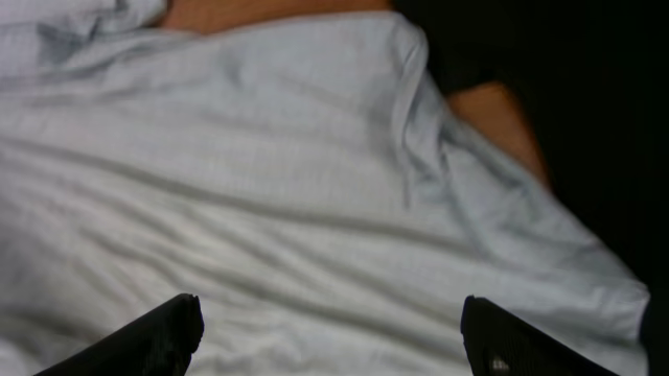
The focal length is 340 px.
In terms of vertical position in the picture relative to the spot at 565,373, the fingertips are further up.
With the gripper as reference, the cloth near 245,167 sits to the left.
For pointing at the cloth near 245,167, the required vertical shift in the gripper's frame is down.
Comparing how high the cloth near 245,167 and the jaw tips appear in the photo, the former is higher.
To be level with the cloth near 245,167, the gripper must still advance 19.0 centimeters.
